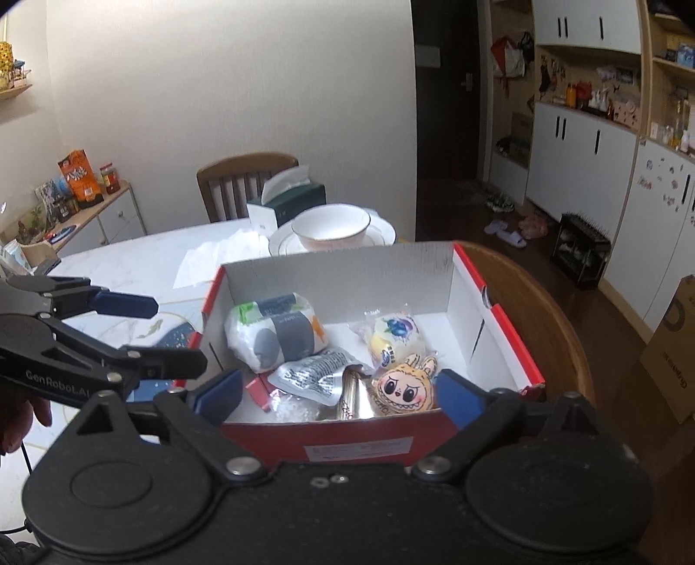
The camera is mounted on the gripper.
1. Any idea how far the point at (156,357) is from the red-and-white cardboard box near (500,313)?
~10.6 inches.
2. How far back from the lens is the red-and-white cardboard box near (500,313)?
~10.4 inches.
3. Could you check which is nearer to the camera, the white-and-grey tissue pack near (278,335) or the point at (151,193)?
The white-and-grey tissue pack near (278,335).
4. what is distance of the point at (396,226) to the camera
~59.1 inches.
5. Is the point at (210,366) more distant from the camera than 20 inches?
Nope.
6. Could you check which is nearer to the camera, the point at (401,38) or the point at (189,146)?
The point at (401,38).
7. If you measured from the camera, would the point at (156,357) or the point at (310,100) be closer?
The point at (156,357).
